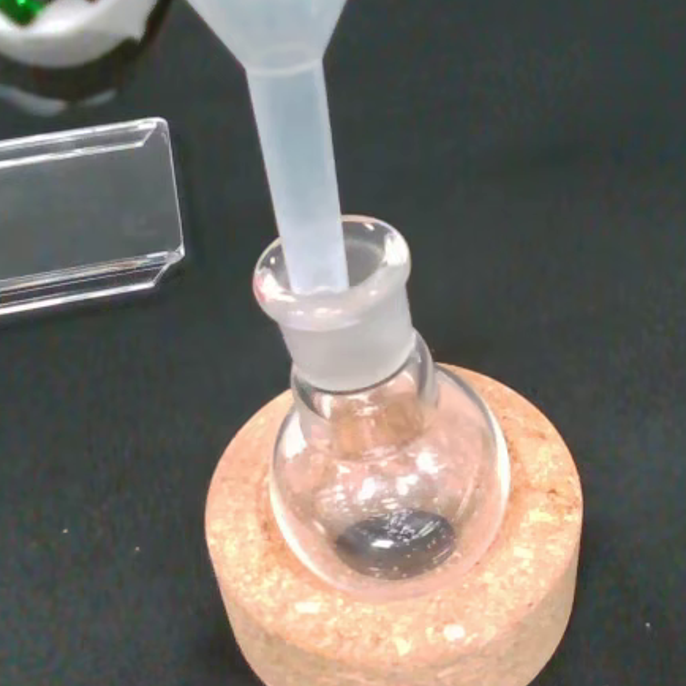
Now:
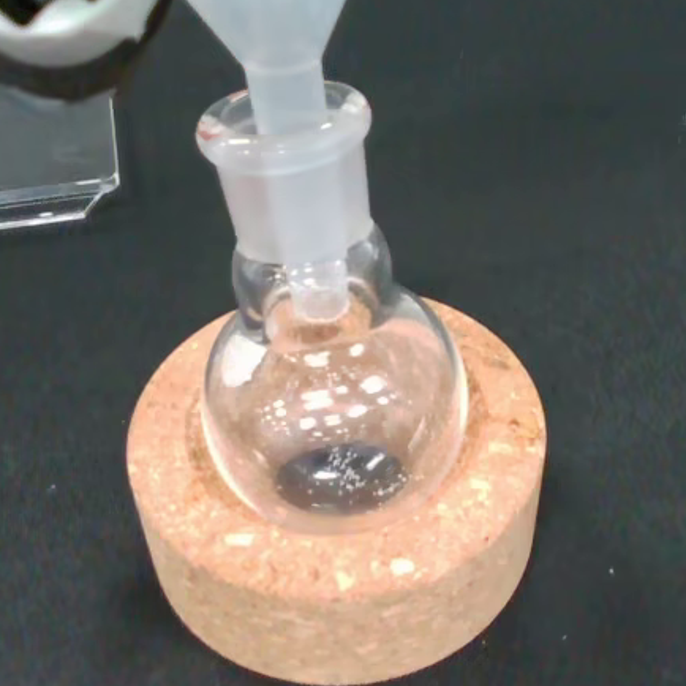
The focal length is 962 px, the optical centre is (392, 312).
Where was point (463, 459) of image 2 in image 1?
[507, 527]
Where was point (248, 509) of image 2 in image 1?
[314, 577]
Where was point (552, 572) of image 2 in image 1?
[592, 626]
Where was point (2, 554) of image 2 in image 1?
[95, 613]
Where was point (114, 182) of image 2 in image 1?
[180, 253]
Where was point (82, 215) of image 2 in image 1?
[152, 284]
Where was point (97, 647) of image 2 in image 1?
out of view
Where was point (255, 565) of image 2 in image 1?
[323, 631]
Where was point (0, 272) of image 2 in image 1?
[80, 343]
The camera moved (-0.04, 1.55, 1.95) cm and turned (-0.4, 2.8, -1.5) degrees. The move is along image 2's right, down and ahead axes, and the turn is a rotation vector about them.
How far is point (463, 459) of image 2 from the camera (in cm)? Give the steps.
Match in image 1: (507, 527)
Lens distortion: small
Without the rotation = (507, 527) rotated by (0.4, -2.8, 1.5) degrees = (454, 521)
Disparity in y = 521 - 459 = 62 px
Pixels from centre = 521 - 312 = 209 px
Depth = (focal length * move down - pixels from centre * move ahead) / disparity = (962 * 1.55 - 209 * 1.95) / 62 = (1491.1 - 407.55) / 62 = 1083.55 / 62 = 17.5 cm
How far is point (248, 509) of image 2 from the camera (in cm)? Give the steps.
Match in image 1: (314, 577)
Lens distortion: small
Without the rotation = (314, 577) rotated by (0.4, -2.8, 1.5) degrees = (260, 568)
Disparity in y = 568 - 509 = 59 px
Pixels from centre = 568 - 312 = 256 px
Depth = (focal length * move down - pixels from centre * move ahead) / disparity = (962 * 1.55 - 256 * 1.95) / 59 = (1491.1 - 499.2) / 59 = 991.9 / 59 = 16.8 cm
